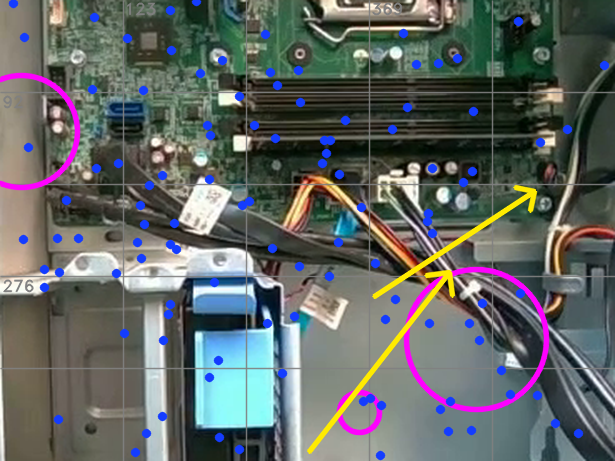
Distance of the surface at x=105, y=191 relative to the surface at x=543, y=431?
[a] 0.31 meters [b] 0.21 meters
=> b
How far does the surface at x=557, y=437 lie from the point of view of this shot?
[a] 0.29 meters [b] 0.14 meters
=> a
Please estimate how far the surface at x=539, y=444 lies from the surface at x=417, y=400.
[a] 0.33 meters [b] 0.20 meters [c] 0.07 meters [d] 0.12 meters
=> c
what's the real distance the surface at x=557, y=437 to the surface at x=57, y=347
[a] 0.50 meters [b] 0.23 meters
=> b
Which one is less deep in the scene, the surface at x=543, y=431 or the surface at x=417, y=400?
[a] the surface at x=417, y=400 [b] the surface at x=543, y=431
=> b
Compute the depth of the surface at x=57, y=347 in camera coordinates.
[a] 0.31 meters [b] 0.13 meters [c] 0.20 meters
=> a
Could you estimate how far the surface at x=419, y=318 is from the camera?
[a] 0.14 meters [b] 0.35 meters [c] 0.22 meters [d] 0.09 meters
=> b
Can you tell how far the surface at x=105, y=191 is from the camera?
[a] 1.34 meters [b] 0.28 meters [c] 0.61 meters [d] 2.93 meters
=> b
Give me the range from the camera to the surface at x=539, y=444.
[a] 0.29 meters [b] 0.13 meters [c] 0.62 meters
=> a
